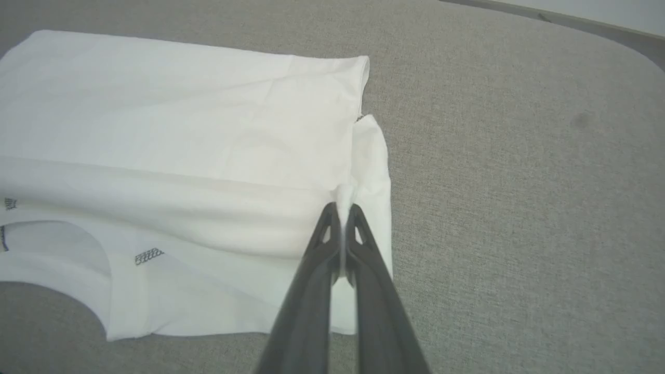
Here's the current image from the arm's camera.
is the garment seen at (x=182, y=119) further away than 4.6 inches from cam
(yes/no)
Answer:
yes
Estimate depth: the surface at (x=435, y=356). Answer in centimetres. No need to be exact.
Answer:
~14 centimetres
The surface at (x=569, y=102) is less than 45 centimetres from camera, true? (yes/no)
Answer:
yes
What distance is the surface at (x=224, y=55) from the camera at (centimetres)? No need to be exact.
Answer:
~22 centimetres
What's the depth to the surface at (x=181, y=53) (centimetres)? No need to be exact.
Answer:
~22 centimetres
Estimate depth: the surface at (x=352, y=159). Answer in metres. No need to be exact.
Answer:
~0.17 metres
